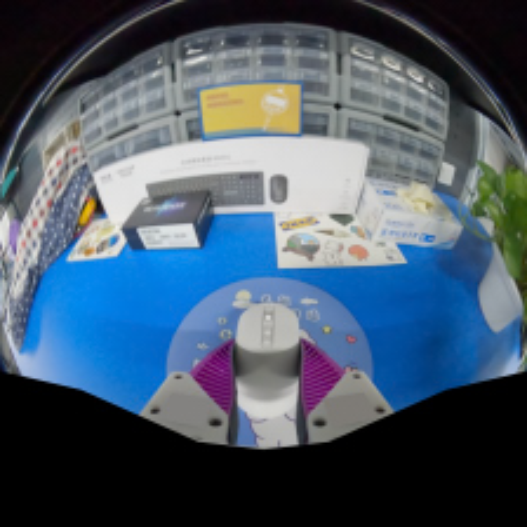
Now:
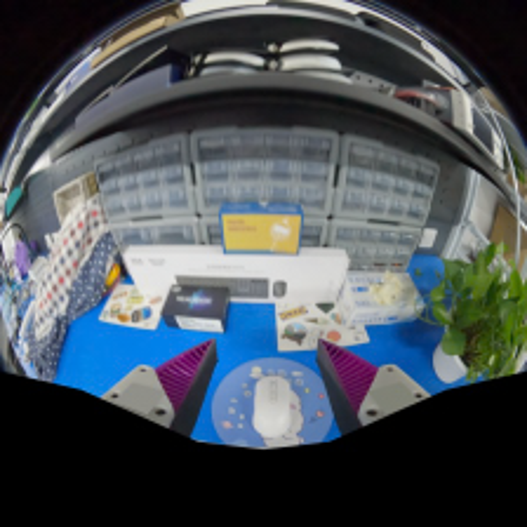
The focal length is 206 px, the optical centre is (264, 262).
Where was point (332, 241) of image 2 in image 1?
[344, 135]
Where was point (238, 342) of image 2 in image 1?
[220, 258]
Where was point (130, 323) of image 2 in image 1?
[94, 255]
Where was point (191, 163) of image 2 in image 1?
[172, 62]
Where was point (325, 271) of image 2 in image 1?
[339, 164]
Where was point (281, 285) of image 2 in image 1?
[280, 183]
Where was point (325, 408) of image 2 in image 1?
[359, 360]
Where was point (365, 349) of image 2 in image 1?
[402, 273]
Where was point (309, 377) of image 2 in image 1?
[329, 308]
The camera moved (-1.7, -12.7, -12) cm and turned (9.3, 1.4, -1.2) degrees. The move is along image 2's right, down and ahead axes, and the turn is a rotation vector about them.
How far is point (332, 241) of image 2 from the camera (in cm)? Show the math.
In image 1: (344, 135)
Lens distortion: too large to triangulate
Estimated depth ≈ 45.9 cm
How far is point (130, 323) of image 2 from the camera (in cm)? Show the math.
In image 1: (94, 255)
Lens distortion: too large to triangulate
Estimated depth ≈ 42.3 cm
